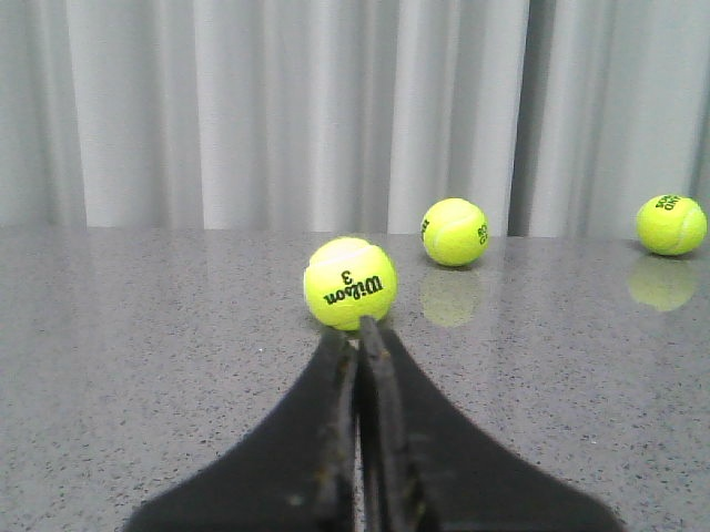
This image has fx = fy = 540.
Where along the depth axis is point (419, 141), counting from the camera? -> approx. 25.7 in
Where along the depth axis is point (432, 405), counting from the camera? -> approx. 3.3 in
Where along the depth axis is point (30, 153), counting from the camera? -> approx. 27.0 in
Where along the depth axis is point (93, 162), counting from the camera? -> approx. 26.0 in
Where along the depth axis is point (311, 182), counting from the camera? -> approx. 26.6 in
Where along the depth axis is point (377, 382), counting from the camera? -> approx. 3.7 in
